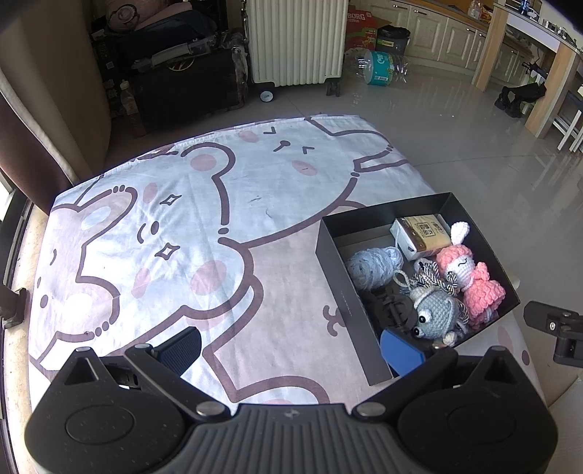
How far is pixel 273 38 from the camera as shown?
2.219 feet

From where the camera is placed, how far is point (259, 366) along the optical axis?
270 mm

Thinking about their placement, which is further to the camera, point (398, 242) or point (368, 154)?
point (368, 154)

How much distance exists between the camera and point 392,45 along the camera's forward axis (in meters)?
0.968

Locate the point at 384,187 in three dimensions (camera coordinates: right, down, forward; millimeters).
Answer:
(150, -125, 404)

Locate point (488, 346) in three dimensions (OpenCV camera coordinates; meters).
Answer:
(0.260, 0.104, 0.276)

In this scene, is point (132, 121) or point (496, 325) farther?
point (132, 121)

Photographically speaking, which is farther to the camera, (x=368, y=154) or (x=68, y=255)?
(x=368, y=154)

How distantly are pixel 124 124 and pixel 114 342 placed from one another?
90.0cm

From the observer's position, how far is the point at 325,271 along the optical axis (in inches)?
12.47

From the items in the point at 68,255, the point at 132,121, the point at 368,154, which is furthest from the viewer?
the point at 132,121

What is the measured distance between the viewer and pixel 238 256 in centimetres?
33.7

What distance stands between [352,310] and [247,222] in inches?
7.50

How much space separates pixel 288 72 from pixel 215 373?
0.984m

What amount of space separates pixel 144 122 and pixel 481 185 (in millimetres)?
1124

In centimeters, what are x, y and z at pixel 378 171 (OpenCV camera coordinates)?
(14.8, -16.0, 42.4)

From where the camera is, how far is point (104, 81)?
2.334ft

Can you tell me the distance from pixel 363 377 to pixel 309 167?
327 millimetres

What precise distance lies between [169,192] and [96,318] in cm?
22.8

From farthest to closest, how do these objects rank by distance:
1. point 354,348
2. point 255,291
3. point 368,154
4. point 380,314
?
point 368,154, point 255,291, point 354,348, point 380,314

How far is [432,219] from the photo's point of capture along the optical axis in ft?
1.098

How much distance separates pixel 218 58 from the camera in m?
0.655

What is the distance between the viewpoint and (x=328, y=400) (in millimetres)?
254
